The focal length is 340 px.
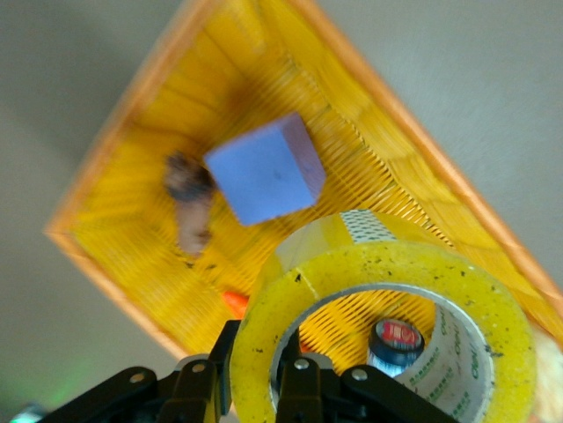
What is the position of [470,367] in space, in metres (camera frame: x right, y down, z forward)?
(0.074, 0.061, 0.134)

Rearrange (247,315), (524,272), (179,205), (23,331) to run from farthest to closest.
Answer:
(23,331) → (179,205) → (524,272) → (247,315)

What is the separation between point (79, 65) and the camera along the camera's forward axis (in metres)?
0.307

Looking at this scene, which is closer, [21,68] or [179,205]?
[179,205]

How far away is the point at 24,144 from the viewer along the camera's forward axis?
0.348 metres

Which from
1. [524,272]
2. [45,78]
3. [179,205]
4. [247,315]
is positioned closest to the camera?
[247,315]

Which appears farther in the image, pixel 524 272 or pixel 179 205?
pixel 179 205

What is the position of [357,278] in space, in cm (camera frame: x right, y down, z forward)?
(2.5, 2.2, 11.5)

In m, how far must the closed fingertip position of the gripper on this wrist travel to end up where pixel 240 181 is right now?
0.117

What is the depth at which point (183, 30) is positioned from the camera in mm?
216

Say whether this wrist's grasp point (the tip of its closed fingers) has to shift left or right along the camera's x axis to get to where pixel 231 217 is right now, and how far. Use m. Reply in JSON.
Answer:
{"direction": "left", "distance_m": 0.038}

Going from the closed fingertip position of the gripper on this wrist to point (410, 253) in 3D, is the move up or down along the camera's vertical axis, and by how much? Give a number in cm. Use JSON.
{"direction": "up", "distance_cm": 4.6}

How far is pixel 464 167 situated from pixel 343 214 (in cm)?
17.1

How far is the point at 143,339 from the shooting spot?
1.331ft

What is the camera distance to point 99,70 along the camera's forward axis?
0.999 ft

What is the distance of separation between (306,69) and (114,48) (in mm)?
173

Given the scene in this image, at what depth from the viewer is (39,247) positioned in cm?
39.0

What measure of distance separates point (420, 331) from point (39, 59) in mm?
434

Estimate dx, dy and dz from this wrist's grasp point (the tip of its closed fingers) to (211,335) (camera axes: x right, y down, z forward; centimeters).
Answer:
(-6.1, 6.1, 17.3)

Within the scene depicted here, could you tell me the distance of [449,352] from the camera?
0.501ft

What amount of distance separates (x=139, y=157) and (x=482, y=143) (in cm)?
27.5

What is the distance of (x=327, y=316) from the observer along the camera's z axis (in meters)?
0.339

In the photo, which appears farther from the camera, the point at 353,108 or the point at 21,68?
the point at 21,68

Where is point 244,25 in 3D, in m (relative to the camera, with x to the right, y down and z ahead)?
(-0.027, -0.131, 0.237)

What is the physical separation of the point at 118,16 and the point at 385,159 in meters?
0.253

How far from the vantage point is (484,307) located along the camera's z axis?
0.375 feet

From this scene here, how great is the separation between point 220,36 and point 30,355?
1.616 feet
